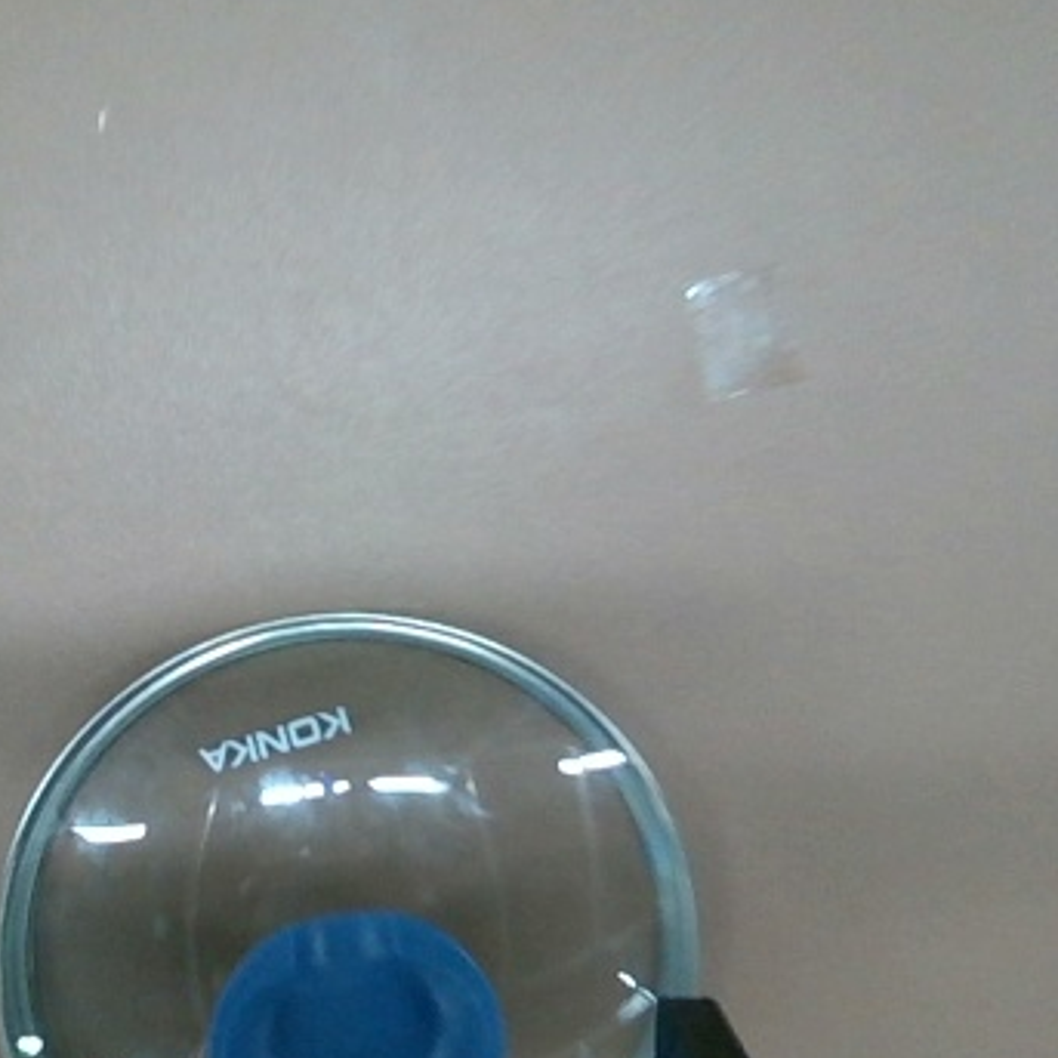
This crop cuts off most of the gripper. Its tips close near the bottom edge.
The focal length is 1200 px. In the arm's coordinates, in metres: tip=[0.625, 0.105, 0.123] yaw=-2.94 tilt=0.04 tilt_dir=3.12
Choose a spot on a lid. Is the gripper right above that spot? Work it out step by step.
Lid: at (226, 933)
Going straight down, the gripper lands at: (322, 768)
Gap right in the image ≈ -0.026 m
Gap up in the image ≈ -0.041 m
Image right, in the arm's axes = (cos(yaw), sin(yaw)) = (cos(-2.94), sin(-2.94)) = (-0.980, -0.200)
Image up, in the arm's axes = (-sin(yaw), cos(yaw)) = (0.200, -0.980)
Move = gap right · image right + gap up · image up = -0.026 · (-0.980, -0.200) + (-0.041) · (0.200, -0.980) = (0.017, 0.045) m
Target = tip + move = (0.625, 0.105) + (0.017, 0.045) = (0.642, 0.150) m
Length of the move = √(0.017² + 0.045²) = 0.048 m
Lined up (within 0.02 m)? 0.048 ≥ 0.02, so no
